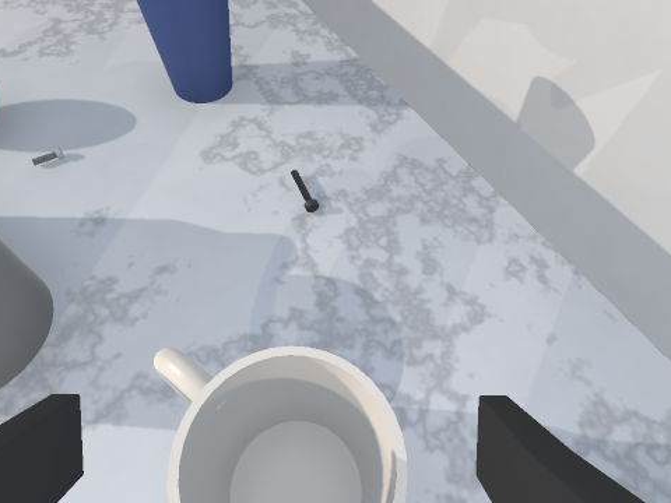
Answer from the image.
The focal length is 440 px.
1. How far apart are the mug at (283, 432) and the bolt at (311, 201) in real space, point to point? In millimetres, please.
142 mm or so.
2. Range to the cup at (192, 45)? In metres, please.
Looks like 0.303 m.
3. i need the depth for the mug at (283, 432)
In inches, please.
Roughly 8.4 in from the viewpoint.
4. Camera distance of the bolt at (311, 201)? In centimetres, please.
28.8 cm.
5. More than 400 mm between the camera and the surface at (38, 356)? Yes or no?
no
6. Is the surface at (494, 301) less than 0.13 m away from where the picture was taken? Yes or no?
no
